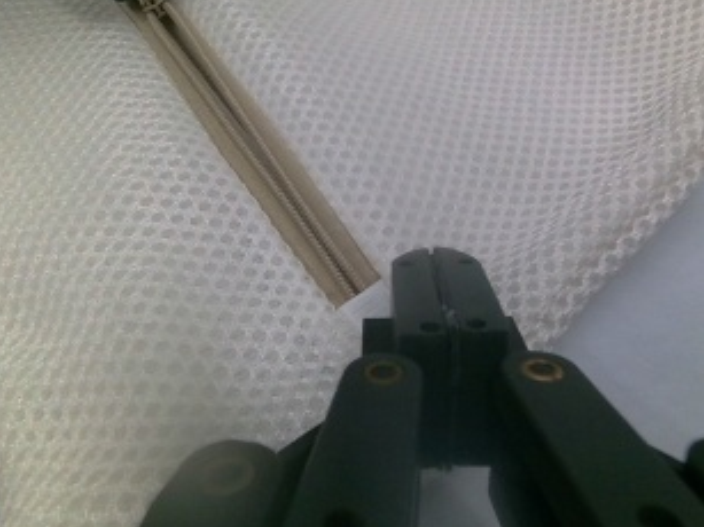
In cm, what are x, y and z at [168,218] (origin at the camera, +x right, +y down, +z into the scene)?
(-3.6, -0.9, 10.1)

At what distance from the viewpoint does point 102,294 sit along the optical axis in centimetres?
9.4

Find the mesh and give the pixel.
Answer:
(590,101)

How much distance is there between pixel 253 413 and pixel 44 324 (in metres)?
0.042

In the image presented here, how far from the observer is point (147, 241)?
0.099 metres

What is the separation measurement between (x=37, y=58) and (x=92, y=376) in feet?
0.331

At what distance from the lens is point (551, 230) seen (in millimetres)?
102

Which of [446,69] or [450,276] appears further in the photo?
[446,69]

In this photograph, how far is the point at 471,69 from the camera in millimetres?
143

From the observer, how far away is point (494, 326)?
71mm

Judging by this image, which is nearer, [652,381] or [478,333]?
[478,333]

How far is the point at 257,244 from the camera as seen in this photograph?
0.101 m

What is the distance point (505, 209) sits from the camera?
108 millimetres

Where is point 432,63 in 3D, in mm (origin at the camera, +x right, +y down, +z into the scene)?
(24, -59, 145)

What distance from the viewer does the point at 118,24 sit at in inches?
6.18

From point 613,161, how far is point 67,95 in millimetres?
134

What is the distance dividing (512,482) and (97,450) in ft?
0.211

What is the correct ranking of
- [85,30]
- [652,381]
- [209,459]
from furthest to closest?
[85,30] > [652,381] > [209,459]
